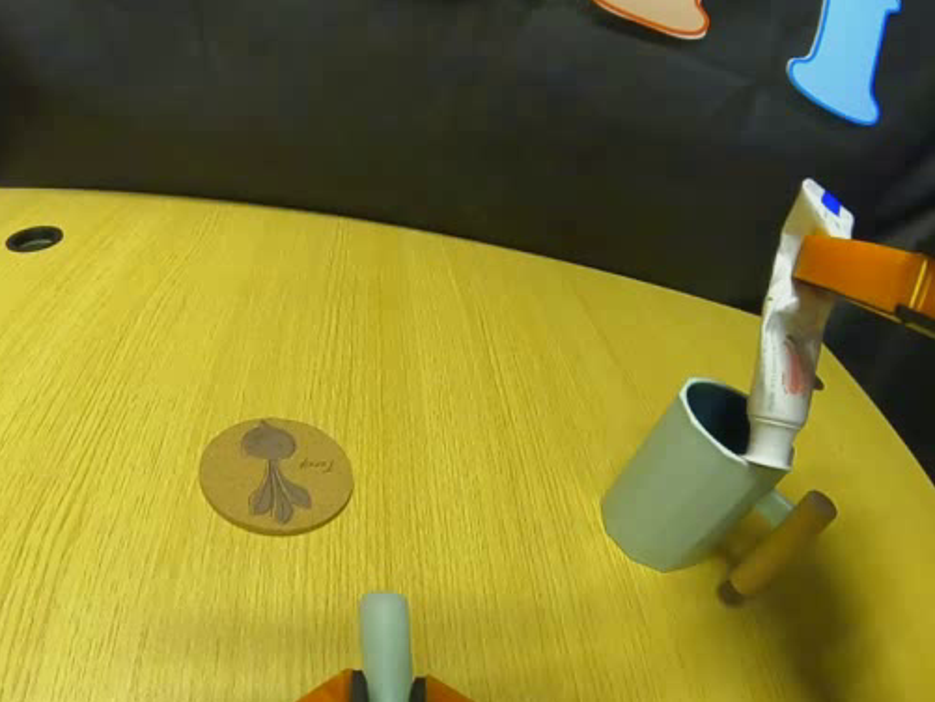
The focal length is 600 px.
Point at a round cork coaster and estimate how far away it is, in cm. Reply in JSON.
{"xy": [277, 478], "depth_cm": 29.9}
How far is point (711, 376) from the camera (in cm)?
49.8
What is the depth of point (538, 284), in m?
0.548
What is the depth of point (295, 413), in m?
0.343
